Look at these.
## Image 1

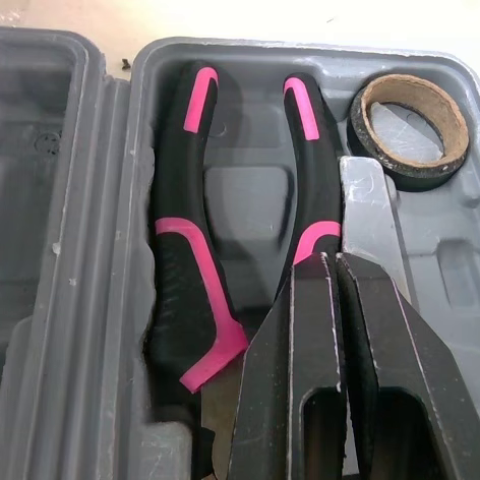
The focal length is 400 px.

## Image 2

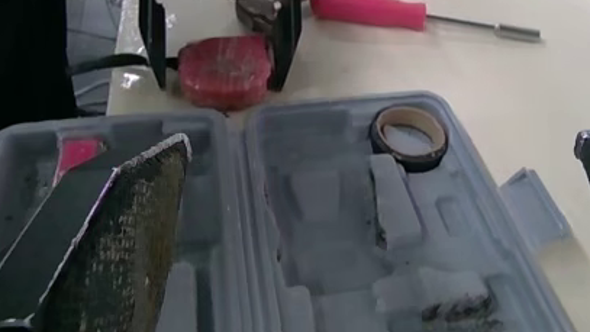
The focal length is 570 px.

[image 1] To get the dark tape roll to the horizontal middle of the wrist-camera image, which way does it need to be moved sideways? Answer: Left
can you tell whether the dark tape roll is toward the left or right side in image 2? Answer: Right
